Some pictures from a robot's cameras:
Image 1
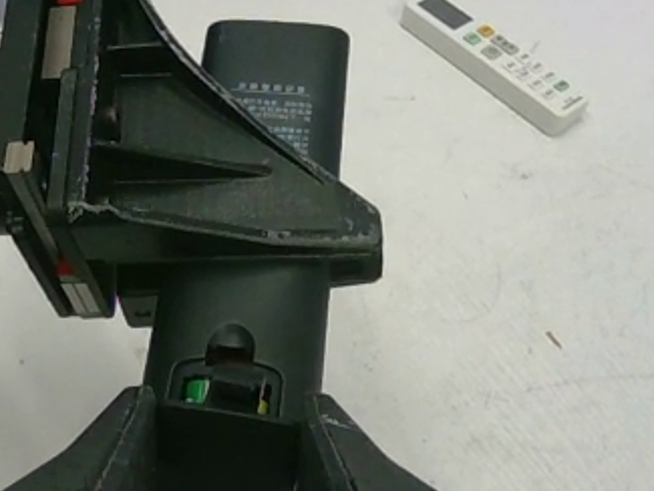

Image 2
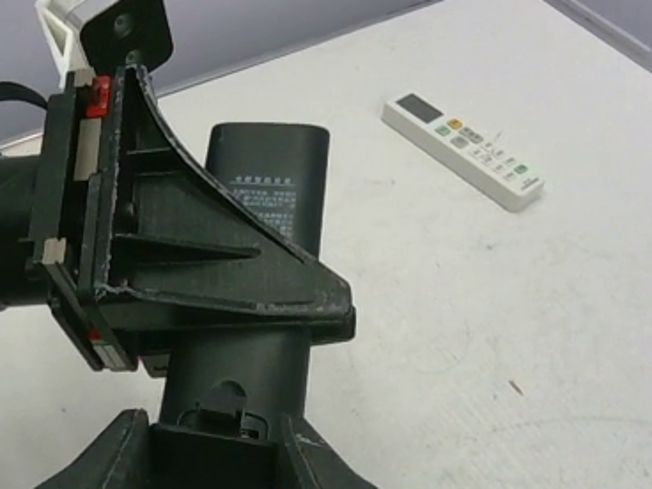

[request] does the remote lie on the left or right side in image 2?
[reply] right
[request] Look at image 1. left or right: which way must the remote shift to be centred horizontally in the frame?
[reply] left
